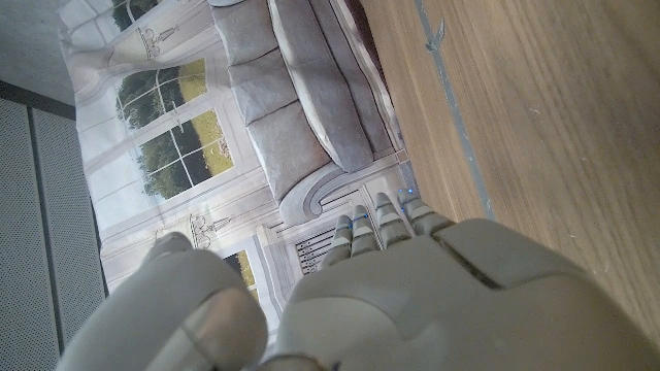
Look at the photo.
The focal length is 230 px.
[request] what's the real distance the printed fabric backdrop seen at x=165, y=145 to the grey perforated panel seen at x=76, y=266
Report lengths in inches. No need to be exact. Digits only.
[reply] 41
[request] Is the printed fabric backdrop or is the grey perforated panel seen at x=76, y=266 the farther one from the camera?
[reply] grey perforated panel
